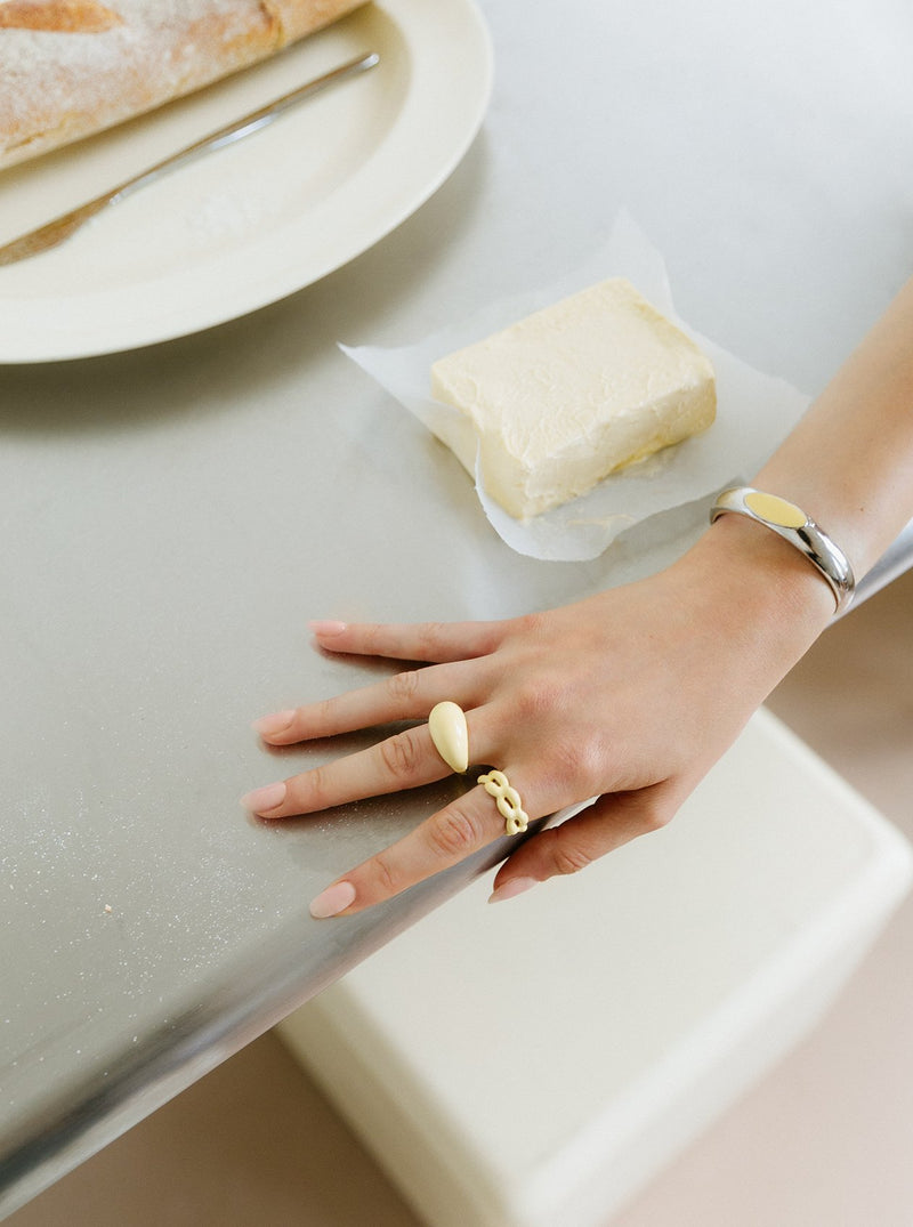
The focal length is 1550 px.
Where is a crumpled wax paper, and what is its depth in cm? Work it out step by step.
Position in the image: (628, 489)
Edges: (344, 348), (775, 444)
Size in the image = sqrt((775 - 344)^2 + (444 - 348)^2) = 442 px
Physical size ≈ 16.3 cm
Depth = focal length * physical size / size in the image = 1550 * 16.3 / 442 = 57.2 cm
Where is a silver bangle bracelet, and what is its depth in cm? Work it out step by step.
Position in the image: (793, 534)
Edges: (732, 489), (854, 582)
Size in the image = sqrt((854 - 732)^2 + (582 - 489)^2) = 153 px
Physical size ≈ 5.3 cm
Depth = focal length * physical size / size in the image = 1550 * 5.3 / 153 = 53.7 cm
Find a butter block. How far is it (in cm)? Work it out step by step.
Position in the image: (573, 395)
Edges: (445, 440), (699, 350)
Size in the image = sqrt((699 - 445)^2 + (440 - 350)^2) = 269 px
Physical size ≈ 9.6 cm
Depth = focal length * physical size / size in the image = 1550 * 9.6 / 269 = 55.3 cm
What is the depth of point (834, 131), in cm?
68.3
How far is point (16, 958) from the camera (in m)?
0.450
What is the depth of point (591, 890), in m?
0.679
